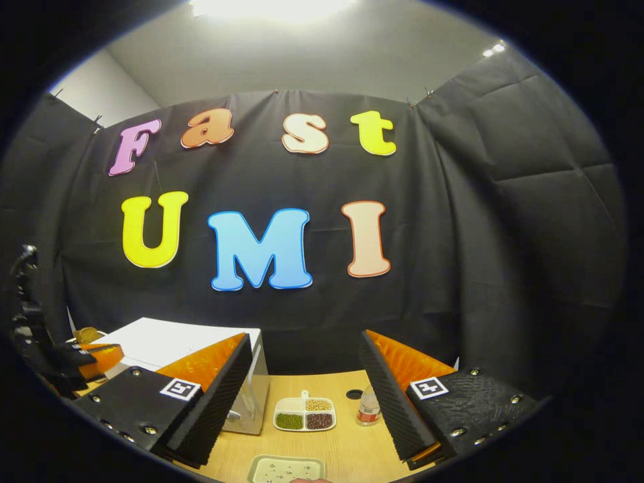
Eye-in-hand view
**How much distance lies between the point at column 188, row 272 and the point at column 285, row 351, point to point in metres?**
0.477 metres

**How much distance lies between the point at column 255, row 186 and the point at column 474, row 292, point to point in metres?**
0.860 metres

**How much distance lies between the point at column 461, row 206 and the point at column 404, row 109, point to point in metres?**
0.670 metres

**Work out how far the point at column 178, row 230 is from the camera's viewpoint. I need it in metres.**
0.641 metres

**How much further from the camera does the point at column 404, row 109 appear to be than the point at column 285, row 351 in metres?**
0.170 metres

